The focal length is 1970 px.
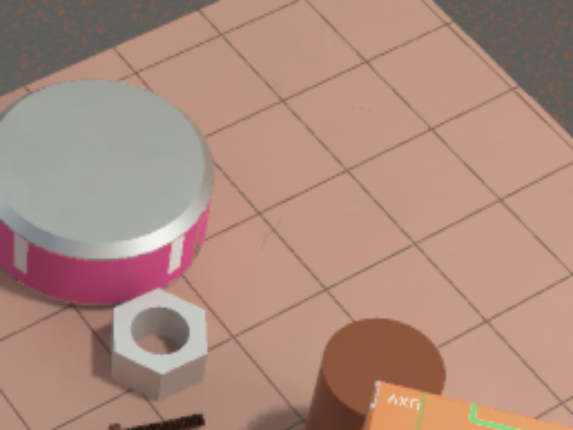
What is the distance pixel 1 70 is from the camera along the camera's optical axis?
161.2 centimetres

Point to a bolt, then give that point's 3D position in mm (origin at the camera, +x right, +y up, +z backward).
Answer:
(154, 428), at (-45, -73, -668)

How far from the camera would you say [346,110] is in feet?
2.567

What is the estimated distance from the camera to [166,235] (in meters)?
0.688

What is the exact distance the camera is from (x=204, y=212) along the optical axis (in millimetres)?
702

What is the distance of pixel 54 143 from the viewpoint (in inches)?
27.79

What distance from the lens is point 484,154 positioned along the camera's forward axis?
77.6cm

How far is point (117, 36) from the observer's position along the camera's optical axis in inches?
65.07

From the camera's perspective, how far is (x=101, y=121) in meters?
0.715
